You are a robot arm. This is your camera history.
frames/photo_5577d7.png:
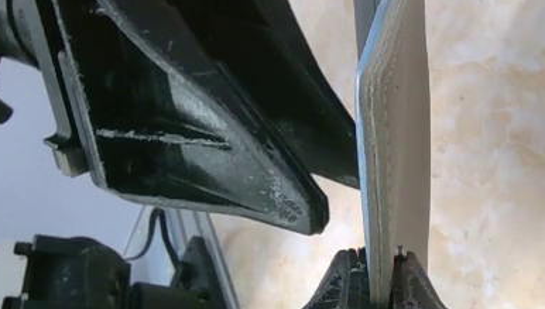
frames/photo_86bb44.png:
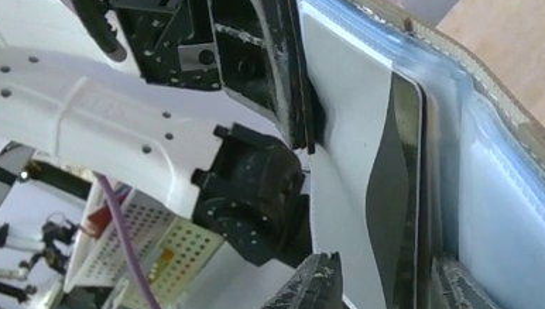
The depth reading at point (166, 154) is 18.8 inches.
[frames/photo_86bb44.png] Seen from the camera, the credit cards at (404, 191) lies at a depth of 5.3 inches.
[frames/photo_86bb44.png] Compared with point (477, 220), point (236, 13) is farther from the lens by 4.2 inches.
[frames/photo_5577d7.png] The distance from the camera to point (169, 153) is 8.4 inches.
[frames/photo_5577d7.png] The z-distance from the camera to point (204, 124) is 7.5 inches.
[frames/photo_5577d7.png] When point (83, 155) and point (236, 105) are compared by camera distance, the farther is point (83, 155).
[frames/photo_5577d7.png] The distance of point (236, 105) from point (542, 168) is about 6.0 inches.
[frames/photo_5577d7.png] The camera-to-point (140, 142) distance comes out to 8.4 inches.
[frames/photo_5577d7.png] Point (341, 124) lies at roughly 7.9 inches from the camera.
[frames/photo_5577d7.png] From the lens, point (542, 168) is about 10.1 inches away.
